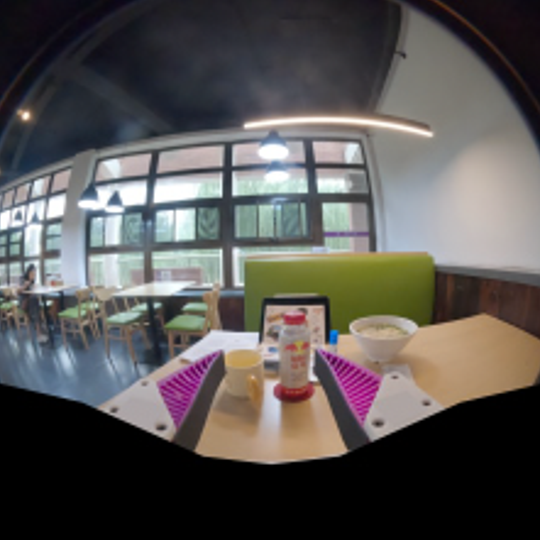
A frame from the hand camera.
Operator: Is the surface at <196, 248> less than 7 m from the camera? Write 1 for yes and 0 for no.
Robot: 1
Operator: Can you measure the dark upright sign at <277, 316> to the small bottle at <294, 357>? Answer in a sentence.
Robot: I get 0.37 m.
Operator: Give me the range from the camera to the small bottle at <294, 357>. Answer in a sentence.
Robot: Its depth is about 0.38 m.
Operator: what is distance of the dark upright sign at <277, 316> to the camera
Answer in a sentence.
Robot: I'd estimate 0.75 m.
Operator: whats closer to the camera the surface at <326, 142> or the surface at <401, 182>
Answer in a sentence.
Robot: The surface at <401, 182> is closest.
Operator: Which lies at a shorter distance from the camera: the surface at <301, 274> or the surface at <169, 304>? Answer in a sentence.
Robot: The surface at <301, 274> sits closer.
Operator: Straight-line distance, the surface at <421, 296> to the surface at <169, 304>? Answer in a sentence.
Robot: I get 3.06 m.
